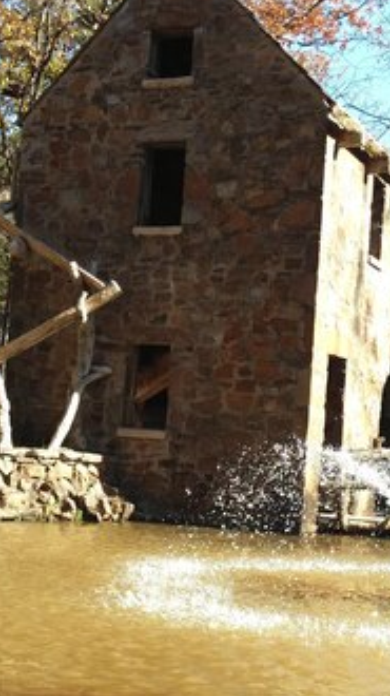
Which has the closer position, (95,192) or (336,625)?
(336,625)

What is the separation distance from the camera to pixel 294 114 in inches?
610

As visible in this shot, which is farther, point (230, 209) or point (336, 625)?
point (230, 209)

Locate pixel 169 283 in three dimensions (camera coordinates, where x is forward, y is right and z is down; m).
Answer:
(16.27, -0.37, -0.96)

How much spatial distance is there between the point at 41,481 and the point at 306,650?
853 centimetres

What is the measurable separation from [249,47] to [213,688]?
12.4 meters

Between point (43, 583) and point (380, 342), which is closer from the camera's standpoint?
point (43, 583)

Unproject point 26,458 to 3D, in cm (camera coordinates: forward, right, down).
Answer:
(1422, -220, 145)

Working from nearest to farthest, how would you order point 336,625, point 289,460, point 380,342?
point 336,625 → point 289,460 → point 380,342

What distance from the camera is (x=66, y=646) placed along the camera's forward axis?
19.8ft

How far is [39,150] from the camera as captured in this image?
57.9 feet

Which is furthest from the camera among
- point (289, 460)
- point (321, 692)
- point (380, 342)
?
point (380, 342)

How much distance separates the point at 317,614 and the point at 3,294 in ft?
68.1

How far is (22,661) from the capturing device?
5572 millimetres

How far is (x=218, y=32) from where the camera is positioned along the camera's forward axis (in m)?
16.4

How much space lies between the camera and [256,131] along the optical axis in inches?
622

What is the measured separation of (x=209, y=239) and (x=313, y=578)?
286 inches

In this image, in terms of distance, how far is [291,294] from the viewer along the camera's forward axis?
15204mm

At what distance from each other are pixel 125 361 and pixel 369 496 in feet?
14.6

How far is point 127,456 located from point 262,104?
5.55m

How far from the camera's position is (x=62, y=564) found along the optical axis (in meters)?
9.74

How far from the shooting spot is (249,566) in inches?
419

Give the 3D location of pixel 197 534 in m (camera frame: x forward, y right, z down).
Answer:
(13.94, 0.03, 2.41)
